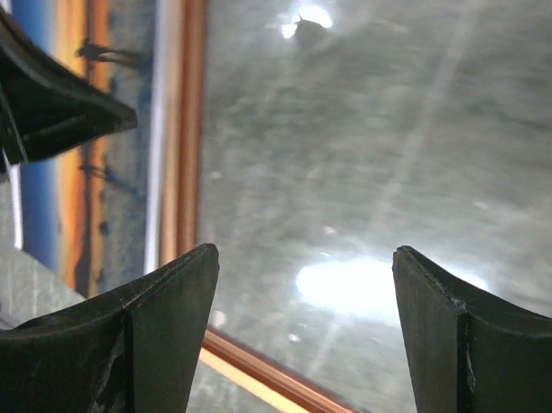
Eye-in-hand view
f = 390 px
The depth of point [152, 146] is 365 mm.
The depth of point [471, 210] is 203 mm.
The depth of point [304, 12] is 248 mm.
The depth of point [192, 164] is 337 mm.
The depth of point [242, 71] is 287 mm.
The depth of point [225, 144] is 310 mm.
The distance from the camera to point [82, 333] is 70 mm.
